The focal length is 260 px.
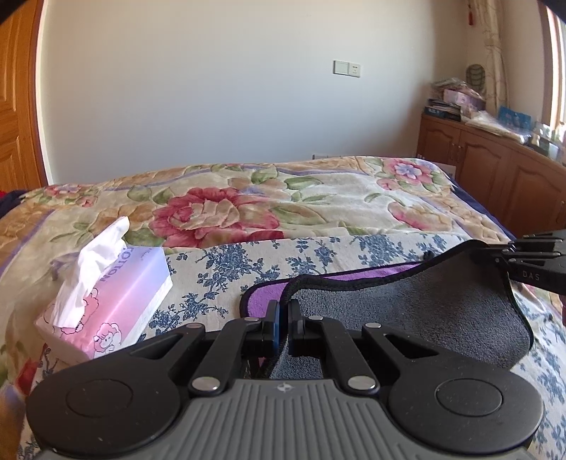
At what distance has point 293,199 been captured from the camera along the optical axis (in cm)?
55.1

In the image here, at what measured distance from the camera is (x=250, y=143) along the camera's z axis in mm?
1282

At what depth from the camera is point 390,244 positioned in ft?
1.193

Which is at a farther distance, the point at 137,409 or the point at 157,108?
the point at 157,108

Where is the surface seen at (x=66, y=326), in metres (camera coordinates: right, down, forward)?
(-0.170, 0.063, 0.144)

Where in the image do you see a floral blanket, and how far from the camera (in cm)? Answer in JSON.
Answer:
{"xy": [230, 212], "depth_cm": 48.1}

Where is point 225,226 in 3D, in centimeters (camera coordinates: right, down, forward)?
(-10.2, -3.1, 44.2)

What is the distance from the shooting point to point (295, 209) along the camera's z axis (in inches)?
19.74

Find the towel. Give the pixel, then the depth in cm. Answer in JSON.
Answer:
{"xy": [425, 311], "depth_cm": 19.4}

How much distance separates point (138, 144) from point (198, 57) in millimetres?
545

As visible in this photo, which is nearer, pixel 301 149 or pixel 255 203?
pixel 255 203

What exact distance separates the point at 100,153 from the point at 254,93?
0.892 meters

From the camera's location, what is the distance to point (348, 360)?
0.229 ft

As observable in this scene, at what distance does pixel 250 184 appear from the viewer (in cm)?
58.5

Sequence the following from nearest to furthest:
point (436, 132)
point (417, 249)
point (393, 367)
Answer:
point (393, 367), point (417, 249), point (436, 132)

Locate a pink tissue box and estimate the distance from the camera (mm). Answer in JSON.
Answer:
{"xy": [117, 294], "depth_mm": 188}

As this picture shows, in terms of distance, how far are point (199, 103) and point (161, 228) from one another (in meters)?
0.988

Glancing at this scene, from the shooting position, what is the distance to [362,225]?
1.489ft

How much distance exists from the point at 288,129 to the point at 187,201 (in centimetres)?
94.6

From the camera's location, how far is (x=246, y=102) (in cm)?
116.4
